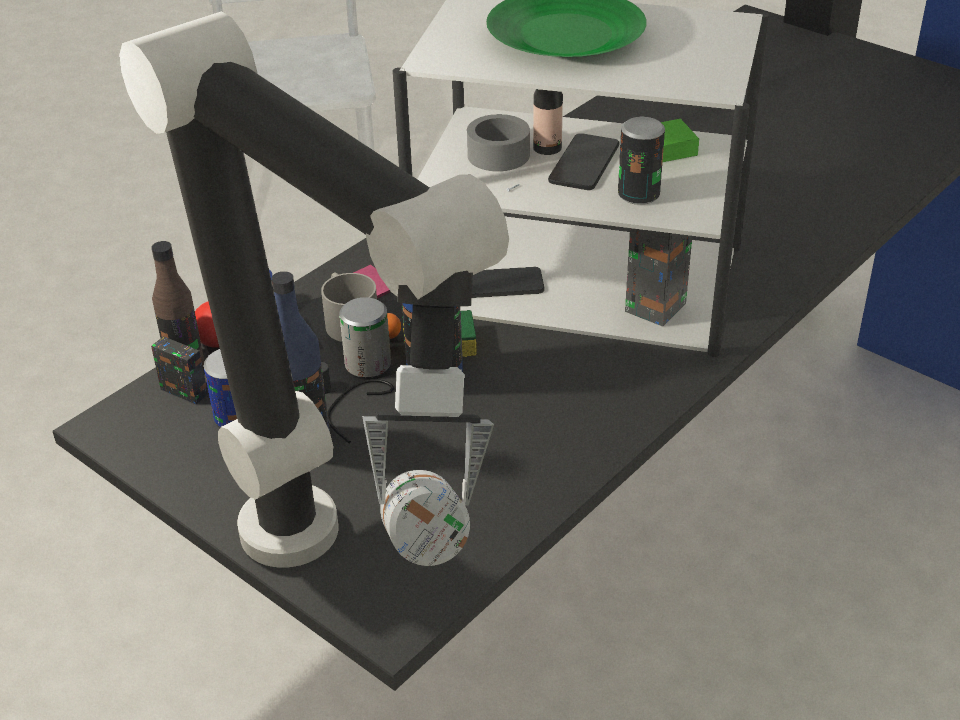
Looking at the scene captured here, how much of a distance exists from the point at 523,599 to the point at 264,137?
162.2cm

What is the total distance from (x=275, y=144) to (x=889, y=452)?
7.048 feet

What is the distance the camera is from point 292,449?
1699mm

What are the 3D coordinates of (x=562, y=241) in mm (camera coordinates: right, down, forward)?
(148, -212, 2381)

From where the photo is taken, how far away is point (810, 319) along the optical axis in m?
3.546

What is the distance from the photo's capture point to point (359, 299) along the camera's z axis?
2.083 metres

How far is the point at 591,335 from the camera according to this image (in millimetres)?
2178

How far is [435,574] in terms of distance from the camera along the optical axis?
70.15 inches

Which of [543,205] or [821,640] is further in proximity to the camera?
[821,640]

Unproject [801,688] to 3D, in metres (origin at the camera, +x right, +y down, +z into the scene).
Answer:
(0.634, 0.648, 2.621)

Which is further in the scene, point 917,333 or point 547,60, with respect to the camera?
point 917,333

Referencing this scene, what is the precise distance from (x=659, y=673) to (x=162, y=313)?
1259 mm

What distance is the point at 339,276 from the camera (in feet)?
7.197

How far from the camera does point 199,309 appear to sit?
2142 millimetres

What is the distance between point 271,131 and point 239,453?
0.472 meters

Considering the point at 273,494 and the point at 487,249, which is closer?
the point at 487,249

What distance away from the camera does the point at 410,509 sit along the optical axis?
138.0 cm
